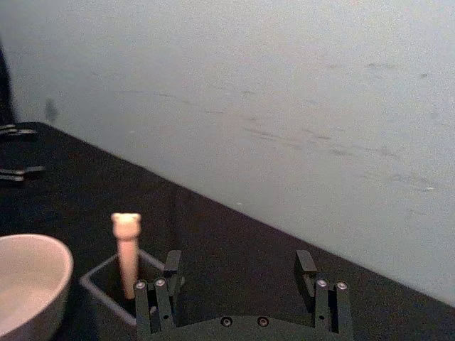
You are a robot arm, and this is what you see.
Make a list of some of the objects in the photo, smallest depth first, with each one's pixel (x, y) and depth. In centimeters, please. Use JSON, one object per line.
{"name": "gray square container", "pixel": [115, 320], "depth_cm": 20.3}
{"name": "light wooden stick", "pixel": [126, 229], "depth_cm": 22.4}
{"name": "white bowl", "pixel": [36, 270], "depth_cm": 32.8}

